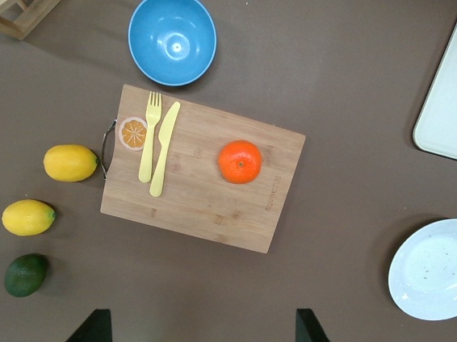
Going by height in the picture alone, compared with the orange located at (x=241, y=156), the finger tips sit lower.
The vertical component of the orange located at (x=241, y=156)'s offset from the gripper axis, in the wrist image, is 9.6 centimetres up.
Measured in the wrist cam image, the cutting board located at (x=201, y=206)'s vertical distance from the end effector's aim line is 0.7 centimetres up.
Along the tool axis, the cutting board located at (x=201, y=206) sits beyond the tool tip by 42.7 centimetres.
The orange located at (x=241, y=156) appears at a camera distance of 50.7 centimetres.
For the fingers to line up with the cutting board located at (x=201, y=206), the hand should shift 3.4 centimetres to the left.
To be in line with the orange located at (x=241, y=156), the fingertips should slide 3.6 centimetres to the right.
